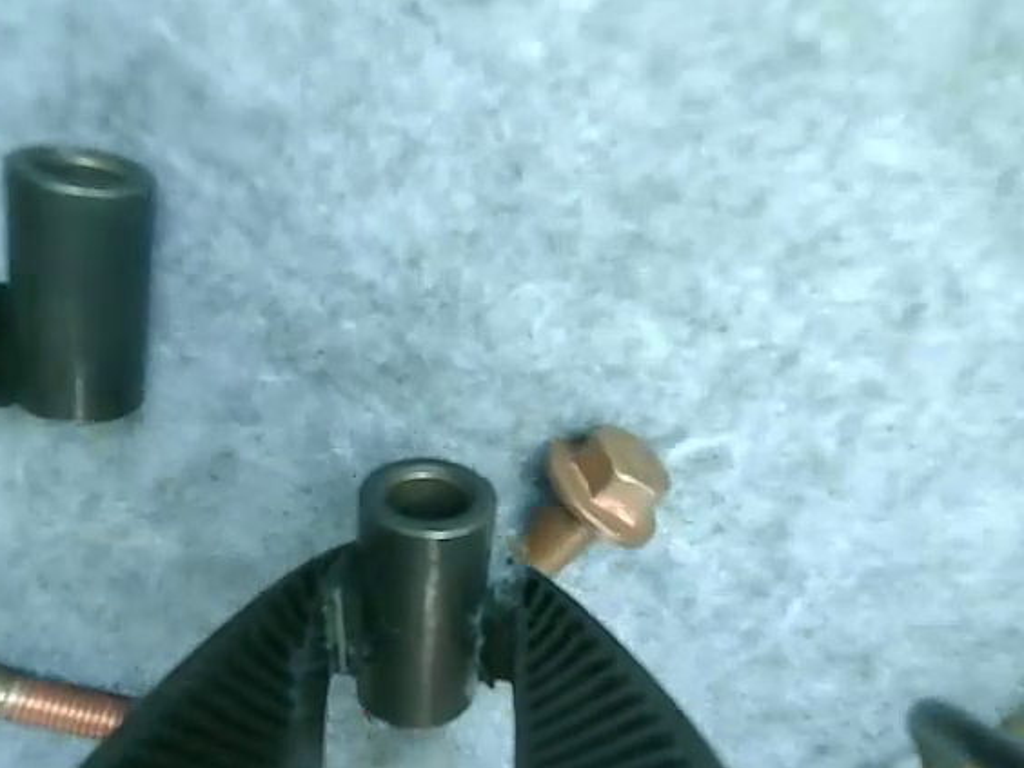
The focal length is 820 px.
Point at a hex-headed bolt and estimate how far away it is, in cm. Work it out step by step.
Position in the image: (610, 482)
Opposite edges: (553, 493), (654, 519)
Size in the image = √((654 - 553)² + (519 - 493)²) = 104 px
Actual size ≈ 1.6 cm
Distance = focal length × actual size / size in the image = 820 × 1.6 / 104 = 12.6 cm
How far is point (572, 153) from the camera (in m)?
0.109
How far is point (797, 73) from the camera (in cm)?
10.3
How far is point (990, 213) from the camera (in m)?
0.111
